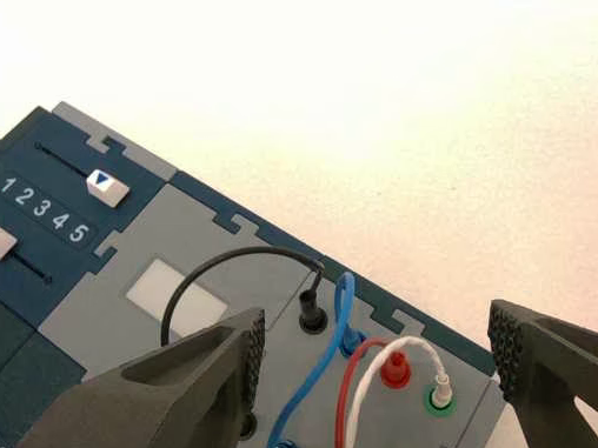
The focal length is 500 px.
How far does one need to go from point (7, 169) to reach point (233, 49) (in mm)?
211

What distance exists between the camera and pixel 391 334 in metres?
0.230

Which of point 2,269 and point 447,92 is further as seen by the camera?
point 447,92

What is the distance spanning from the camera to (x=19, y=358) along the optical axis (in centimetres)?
25.1

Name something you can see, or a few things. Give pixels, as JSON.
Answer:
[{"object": "black wire", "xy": [261, 249]}]

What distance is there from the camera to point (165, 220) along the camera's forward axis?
27.3 centimetres

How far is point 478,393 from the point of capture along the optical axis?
21.3 centimetres

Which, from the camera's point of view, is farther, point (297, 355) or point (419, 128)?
point (419, 128)

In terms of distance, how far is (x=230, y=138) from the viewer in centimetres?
39.6

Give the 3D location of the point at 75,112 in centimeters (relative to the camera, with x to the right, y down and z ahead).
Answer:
(-13.4, -6.8, 31.7)

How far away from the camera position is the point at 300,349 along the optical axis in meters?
0.235

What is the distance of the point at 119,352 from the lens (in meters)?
0.246

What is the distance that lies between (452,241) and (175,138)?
226 millimetres

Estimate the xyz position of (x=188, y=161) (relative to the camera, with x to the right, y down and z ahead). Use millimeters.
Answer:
(-82, -47, 392)

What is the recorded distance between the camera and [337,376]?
226 millimetres

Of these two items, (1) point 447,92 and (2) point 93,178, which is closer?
(2) point 93,178

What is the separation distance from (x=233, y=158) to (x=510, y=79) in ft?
0.746

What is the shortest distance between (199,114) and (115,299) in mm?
198
